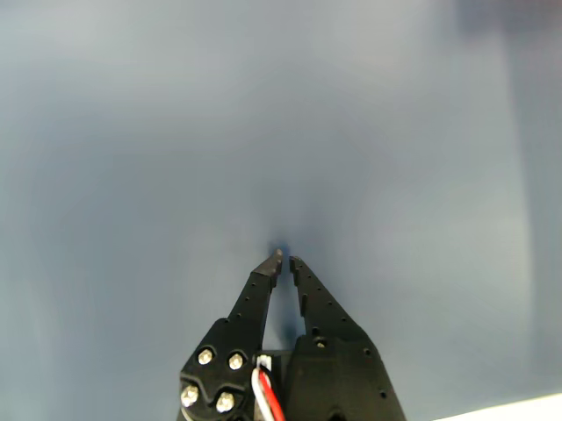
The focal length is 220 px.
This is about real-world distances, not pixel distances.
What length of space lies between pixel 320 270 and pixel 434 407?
117mm

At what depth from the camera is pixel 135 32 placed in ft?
0.537

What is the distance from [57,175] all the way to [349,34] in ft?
0.796

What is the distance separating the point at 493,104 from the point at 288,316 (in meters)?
0.200

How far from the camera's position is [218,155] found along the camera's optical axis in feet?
0.516

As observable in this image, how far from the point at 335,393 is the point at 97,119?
22.3 centimetres

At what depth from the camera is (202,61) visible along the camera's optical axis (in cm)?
15.9

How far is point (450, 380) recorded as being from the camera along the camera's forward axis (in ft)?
0.462

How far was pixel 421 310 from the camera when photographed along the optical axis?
14.3 cm

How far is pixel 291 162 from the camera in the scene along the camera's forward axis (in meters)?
0.153

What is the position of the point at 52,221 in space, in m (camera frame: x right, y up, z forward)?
(-0.174, -0.009, 0.167)

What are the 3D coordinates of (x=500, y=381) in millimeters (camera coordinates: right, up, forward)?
(149, -113, 138)

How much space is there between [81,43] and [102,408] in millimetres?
286

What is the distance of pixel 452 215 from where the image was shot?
0.467 ft

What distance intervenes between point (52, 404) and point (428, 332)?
292 millimetres

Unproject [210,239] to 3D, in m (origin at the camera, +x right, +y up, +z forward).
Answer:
(-0.047, -0.021, 0.157)

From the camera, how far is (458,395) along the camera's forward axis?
0.460 feet

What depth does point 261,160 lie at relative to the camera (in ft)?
0.508
